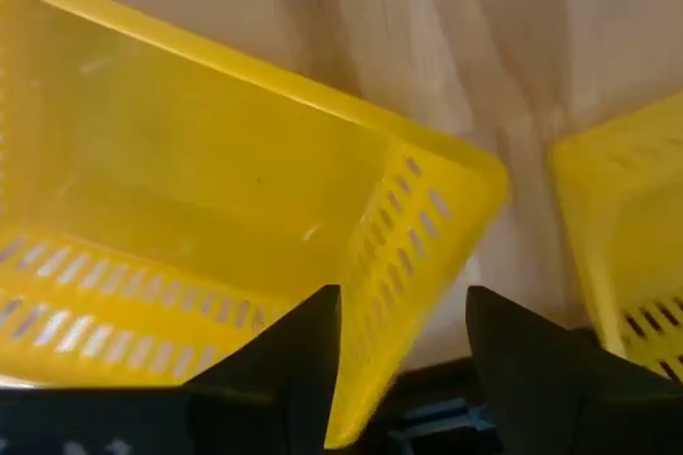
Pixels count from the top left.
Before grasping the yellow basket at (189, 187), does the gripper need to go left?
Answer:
Yes
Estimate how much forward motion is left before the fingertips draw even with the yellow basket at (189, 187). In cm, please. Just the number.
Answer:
6.0
